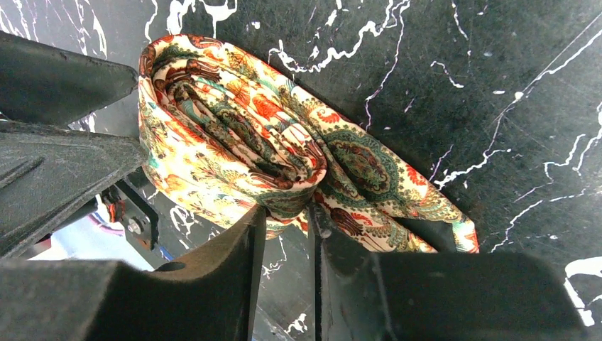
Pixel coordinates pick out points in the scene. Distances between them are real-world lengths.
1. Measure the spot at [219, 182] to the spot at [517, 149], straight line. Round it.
Straight line: 11 centimeters.
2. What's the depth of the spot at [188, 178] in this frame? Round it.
The depth is 13 centimeters.
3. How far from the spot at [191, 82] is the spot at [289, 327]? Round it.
About 20 centimeters apart.
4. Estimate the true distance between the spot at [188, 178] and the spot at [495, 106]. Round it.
I'd say 12 centimeters.
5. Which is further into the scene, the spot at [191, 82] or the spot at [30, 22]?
The spot at [30, 22], by depth.
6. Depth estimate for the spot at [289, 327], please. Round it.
Approximately 25 centimeters.
